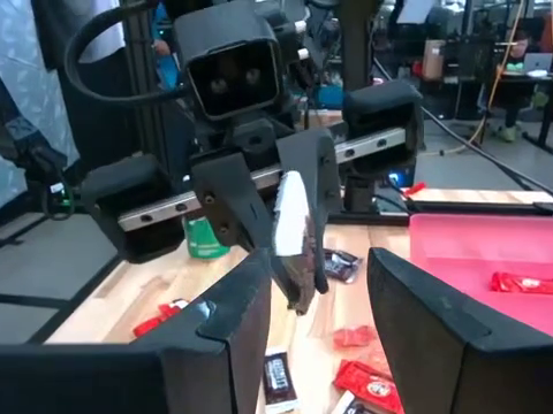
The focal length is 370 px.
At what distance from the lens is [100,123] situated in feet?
10.794

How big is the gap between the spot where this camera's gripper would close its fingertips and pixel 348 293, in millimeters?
393

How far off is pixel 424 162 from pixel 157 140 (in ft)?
10.764

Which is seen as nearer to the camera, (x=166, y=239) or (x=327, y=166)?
(x=327, y=166)

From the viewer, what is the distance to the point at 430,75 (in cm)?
379.0

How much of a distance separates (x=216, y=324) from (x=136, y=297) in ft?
1.550

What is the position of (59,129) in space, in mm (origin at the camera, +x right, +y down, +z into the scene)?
(-1652, -594, 2926)

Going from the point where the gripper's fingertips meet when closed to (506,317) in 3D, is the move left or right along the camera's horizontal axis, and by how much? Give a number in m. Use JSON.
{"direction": "right", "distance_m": 0.025}

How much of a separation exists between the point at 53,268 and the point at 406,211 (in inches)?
86.75

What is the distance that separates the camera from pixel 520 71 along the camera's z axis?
145.72 inches

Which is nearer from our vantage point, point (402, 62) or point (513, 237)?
point (513, 237)

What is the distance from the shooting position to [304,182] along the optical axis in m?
0.182

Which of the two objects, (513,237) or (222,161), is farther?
(513,237)

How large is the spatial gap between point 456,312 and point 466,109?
4.410 metres

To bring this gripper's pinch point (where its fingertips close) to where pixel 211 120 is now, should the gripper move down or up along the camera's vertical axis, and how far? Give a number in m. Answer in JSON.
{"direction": "up", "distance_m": 0.065}

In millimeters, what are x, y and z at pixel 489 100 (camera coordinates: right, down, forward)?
(2154, -1079, 3683)

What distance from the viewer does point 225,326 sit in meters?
0.064

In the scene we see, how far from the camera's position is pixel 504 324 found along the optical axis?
0.062 m

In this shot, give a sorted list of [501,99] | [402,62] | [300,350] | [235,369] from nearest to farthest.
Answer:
1. [235,369]
2. [300,350]
3. [501,99]
4. [402,62]

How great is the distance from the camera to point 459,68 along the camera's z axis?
365.4 centimetres

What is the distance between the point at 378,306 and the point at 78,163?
3.529 m

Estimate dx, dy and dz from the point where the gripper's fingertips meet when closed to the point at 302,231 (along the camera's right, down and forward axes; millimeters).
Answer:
(-7, -10, 10)

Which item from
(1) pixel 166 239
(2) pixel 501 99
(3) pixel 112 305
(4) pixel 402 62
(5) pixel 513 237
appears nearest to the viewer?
(1) pixel 166 239

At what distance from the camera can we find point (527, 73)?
3699 mm

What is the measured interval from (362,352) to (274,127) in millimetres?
281

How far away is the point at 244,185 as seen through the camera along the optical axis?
185 millimetres

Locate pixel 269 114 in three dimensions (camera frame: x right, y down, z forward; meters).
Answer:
(-0.004, -0.052, 0.210)
